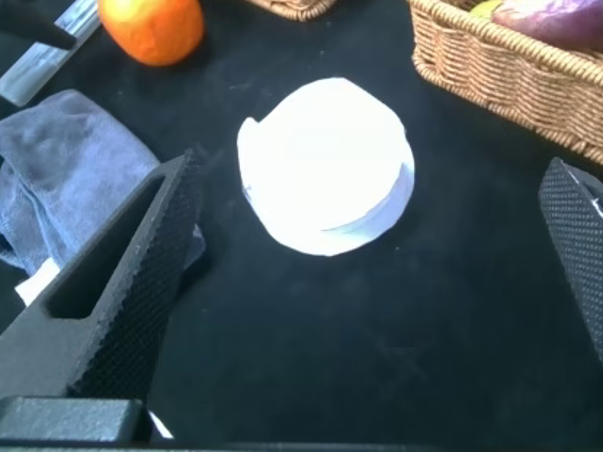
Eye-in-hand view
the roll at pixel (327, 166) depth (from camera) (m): 0.271
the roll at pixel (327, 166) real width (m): 0.100
